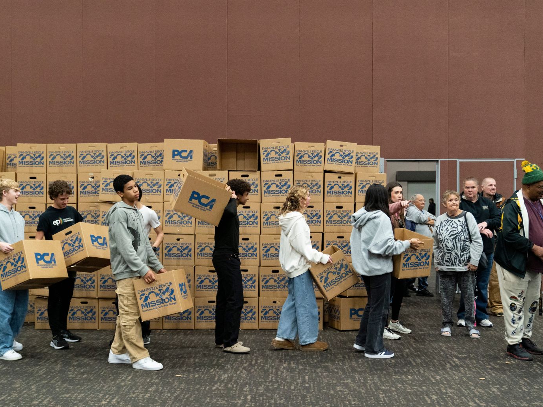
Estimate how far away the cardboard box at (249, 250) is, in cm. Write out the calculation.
Edge pixels: (249, 234), (249, 266)
Real size ≈ 34.5 cm
Size in the image = 266 - 234 = 32 px
Focal length ≈ 530 px
Distance from the camera = focal length * real size / size in the image = 530 * 34.5 / 32 = 571.4 cm
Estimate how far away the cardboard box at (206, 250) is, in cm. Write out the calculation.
Edge pixels: (205, 234), (204, 266)
Real size ≈ 34.4 cm
Size in the image = sqrt((205 - 204)^2 + (266 - 234)^2) = 32 px
Distance from the camera = focal length * real size / size in the image = 530 * 34.4 / 32 = 569.8 cm
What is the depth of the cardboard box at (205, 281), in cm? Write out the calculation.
Edge pixels: (205, 266), (205, 297)
Real size ≈ 33.8 cm
Size in the image = 297 - 266 = 31 px
Distance from the camera = focal length * real size / size in the image = 530 * 33.8 / 31 = 577.9 cm
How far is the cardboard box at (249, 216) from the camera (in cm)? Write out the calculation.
Edge pixels: (248, 202), (248, 234)
Real size ≈ 34.7 cm
Size in the image = 234 - 202 = 32 px
Distance from the camera = focal length * real size / size in the image = 530 * 34.7 / 32 = 574.7 cm
